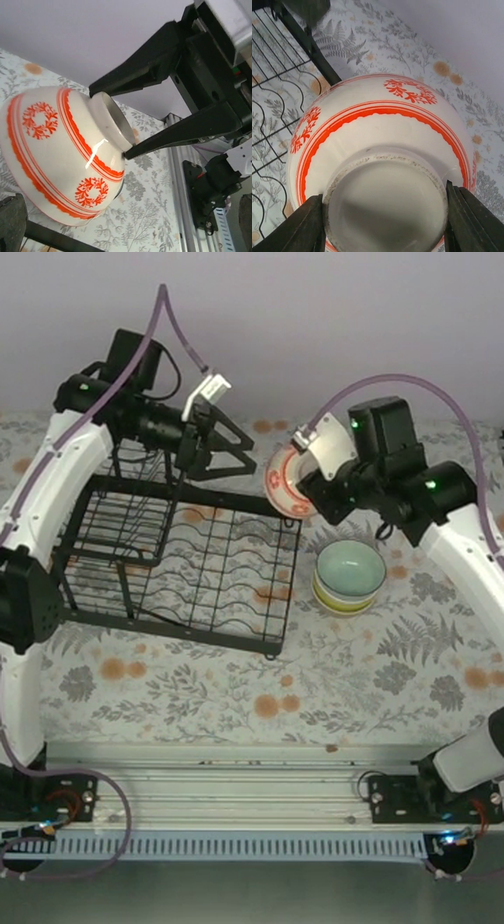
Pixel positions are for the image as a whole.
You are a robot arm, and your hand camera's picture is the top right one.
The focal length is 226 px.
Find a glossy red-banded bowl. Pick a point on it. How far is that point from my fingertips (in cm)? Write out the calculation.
Where the fingertips would meet: at (379, 207), depth ~ 9.5 cm
Glossy red-banded bowl: at (377, 115), depth ~ 9.7 cm
Ahead = object depth - fingertip depth = 9.7 - 9.5 = 0.2 cm
Right of the fingertips ~ -0.1 cm
Down from the fingertips ~ -3.9 cm
Straight-line distance = sqrt(ahead**2 + right**2 + down**2) = sqrt(0.2**2 + (-0.1)**2 + (-3.9)**2) = 3.9 cm
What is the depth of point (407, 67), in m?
0.49
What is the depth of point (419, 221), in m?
0.09
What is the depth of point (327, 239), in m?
0.09
